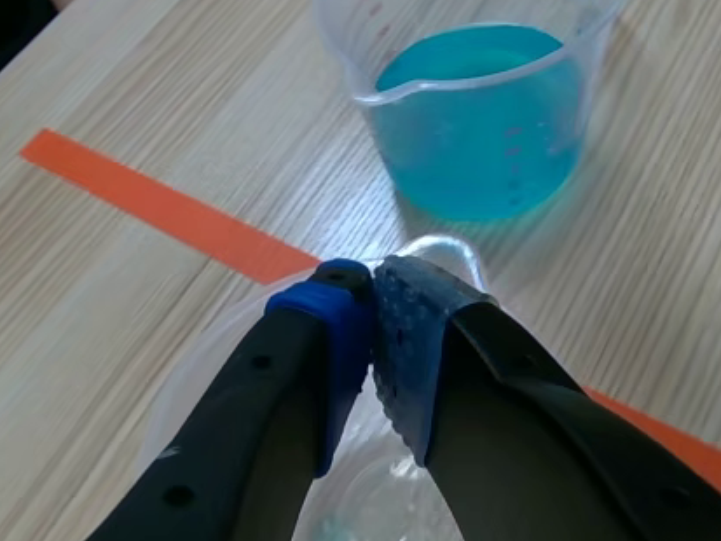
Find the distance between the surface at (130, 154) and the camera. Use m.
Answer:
Around 0.323 metres
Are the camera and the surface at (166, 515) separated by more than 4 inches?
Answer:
No
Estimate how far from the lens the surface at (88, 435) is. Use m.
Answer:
Around 0.252 metres
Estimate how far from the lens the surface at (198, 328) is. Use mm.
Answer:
Around 266 millimetres
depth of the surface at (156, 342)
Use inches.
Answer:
Around 10.5 inches
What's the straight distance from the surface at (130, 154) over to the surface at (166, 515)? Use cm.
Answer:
Around 28.9 centimetres
